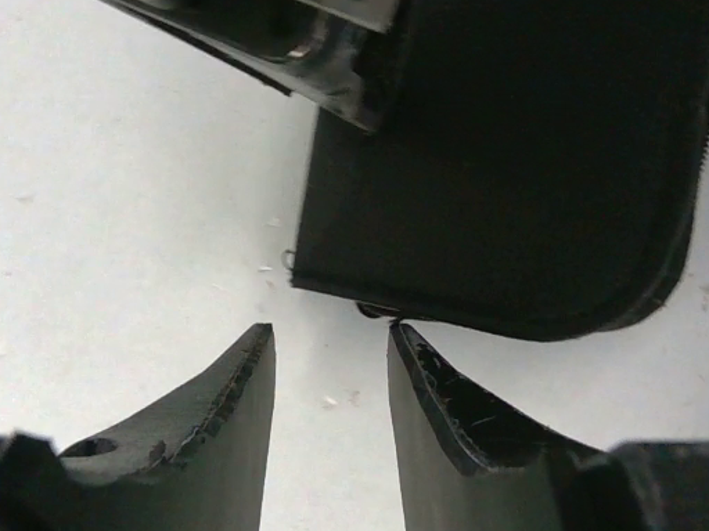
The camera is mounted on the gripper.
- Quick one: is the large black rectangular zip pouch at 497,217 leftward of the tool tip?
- no
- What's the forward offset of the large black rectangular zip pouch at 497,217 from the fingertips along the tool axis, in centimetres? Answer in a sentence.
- The large black rectangular zip pouch at 497,217 is 2.5 centimeters ahead.
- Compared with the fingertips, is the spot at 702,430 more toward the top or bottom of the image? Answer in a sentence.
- The spot at 702,430 is nearer the bottom of the image than the fingertips.
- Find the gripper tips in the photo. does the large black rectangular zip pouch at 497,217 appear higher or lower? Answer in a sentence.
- The large black rectangular zip pouch at 497,217 is higher in the photo.
